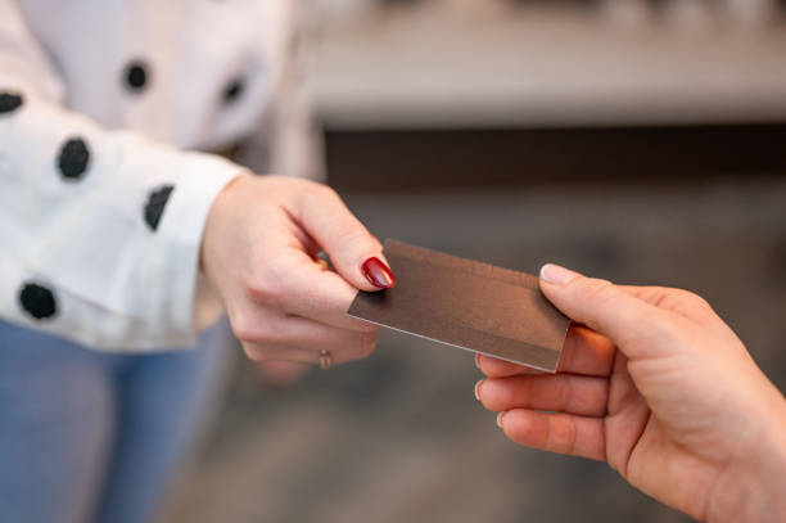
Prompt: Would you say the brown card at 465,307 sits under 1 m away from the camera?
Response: Yes.

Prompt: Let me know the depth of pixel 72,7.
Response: Approx. 0.432 m.

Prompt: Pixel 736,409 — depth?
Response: Approx. 0.381 m.

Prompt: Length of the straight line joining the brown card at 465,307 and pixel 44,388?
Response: Approx. 0.184 m.

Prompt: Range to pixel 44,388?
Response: Approx. 0.445 m.

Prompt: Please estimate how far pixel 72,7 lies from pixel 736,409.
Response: Approx. 0.307 m.

